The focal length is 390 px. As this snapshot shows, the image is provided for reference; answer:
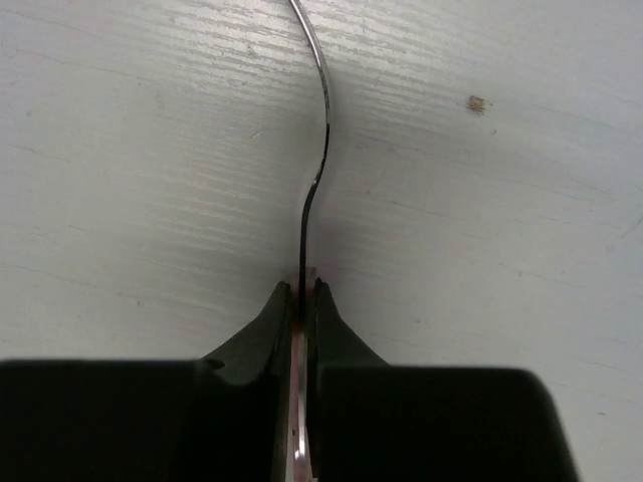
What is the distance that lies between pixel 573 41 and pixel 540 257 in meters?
0.073

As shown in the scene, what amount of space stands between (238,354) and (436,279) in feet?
0.307

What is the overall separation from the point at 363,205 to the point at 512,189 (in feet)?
0.173

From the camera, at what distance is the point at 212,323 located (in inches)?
6.13

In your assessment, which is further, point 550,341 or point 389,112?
point 550,341

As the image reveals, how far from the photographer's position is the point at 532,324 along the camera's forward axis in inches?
6.19

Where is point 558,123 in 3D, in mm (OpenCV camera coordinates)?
(78, -41, 129)

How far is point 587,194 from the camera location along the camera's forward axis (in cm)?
13.8

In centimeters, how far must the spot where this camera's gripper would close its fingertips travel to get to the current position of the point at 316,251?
1.6

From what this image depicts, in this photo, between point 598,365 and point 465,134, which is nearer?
point 465,134

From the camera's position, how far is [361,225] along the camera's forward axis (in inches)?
5.57

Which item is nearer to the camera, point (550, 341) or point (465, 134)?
point (465, 134)

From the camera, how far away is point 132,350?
0.160 meters

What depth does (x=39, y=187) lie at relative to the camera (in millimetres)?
135

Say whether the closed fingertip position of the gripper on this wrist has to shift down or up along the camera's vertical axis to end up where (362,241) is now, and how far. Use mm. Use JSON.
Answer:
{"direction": "up", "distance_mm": 19}

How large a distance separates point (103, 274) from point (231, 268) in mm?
49

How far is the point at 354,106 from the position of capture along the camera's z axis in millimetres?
127

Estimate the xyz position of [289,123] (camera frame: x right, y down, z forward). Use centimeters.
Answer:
(-1.0, -4.1, 12.9)

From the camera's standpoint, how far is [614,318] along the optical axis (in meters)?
0.156

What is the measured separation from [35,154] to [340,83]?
0.104 metres

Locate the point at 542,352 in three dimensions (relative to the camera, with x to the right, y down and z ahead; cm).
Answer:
(9.2, 4.4, 16.2)

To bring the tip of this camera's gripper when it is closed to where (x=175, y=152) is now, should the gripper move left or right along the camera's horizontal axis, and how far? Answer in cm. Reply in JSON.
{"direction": "left", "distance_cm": 4.3}

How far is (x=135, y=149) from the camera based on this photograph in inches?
5.15

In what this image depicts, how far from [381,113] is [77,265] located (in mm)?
123

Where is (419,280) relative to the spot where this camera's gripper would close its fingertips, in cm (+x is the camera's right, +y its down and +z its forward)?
(4.3, -0.4, 0.0)
